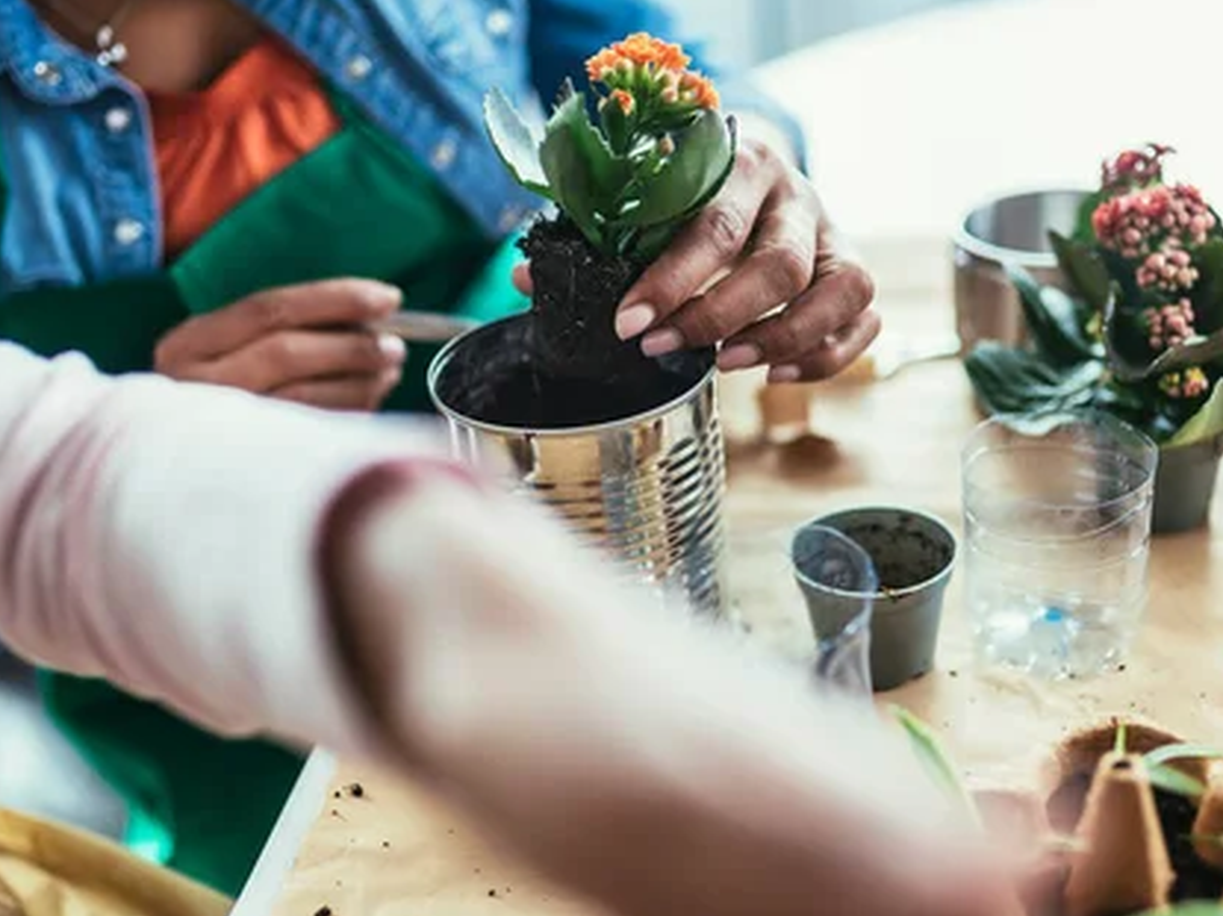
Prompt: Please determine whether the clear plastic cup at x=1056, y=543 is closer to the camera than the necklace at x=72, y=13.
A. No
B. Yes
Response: B. Yes

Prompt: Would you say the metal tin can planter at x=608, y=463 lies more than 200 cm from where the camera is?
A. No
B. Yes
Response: A. No

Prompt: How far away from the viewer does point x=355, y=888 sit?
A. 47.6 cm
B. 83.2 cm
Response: B. 83.2 cm

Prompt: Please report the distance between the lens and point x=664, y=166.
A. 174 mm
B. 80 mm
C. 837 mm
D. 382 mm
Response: C. 837 mm

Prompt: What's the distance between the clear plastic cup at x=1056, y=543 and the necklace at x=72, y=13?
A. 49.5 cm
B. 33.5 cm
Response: A. 49.5 cm

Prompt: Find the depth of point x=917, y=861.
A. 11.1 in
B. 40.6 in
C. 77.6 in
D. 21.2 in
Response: D. 21.2 in

